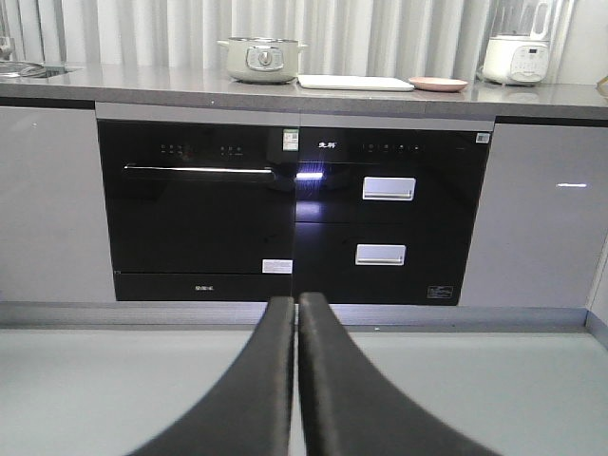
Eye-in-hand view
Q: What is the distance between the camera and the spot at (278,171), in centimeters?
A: 144.3 centimeters
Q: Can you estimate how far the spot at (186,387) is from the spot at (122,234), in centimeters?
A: 50.4 centimeters
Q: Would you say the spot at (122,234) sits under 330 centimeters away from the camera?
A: yes
